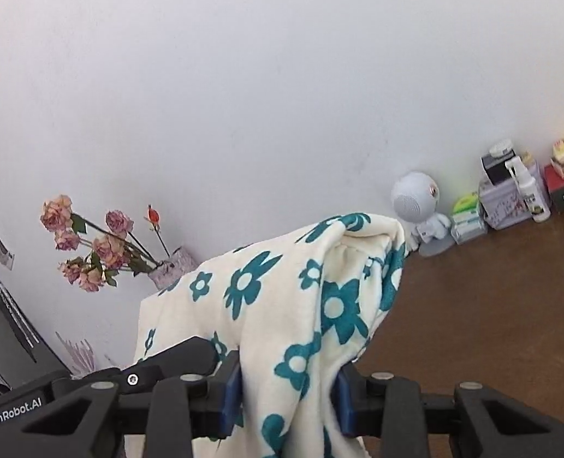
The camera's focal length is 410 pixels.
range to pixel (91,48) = 35.1 inches.
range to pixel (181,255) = 41.3 inches.
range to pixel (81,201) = 50.1 inches.
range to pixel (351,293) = 4.9 inches.
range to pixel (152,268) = 41.1 inches.
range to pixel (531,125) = 20.7 inches.
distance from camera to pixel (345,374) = 4.2 inches.
